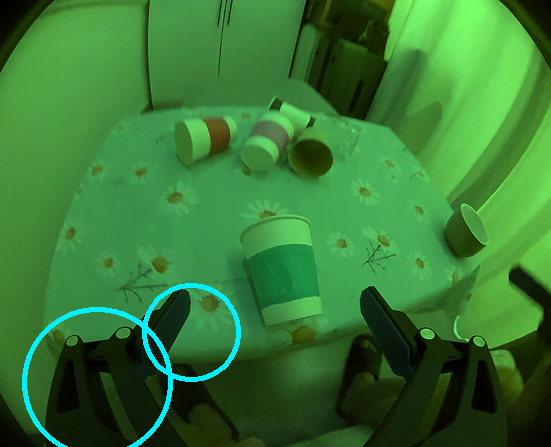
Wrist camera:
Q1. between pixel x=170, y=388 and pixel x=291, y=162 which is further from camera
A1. pixel x=170, y=388

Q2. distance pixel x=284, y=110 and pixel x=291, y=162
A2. 11.5 centimeters

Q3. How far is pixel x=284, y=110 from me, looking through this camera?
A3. 34.6 centimeters

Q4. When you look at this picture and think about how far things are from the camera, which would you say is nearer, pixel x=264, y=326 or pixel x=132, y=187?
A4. pixel x=264, y=326

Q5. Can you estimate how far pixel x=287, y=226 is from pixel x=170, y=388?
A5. 55.4 centimeters

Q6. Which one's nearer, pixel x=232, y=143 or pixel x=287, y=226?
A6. pixel x=287, y=226

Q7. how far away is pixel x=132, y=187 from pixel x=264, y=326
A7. 27.5 centimeters

